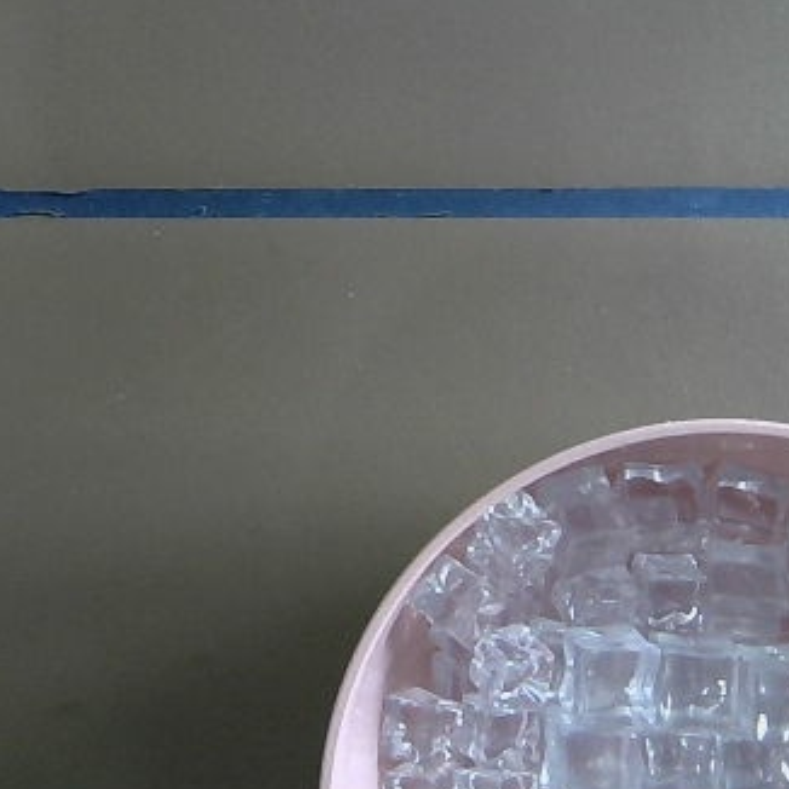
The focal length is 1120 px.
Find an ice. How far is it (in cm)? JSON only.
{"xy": [669, 579], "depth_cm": 32.4}
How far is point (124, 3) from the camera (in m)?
0.381
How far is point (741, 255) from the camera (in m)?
0.373
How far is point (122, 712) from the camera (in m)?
0.380
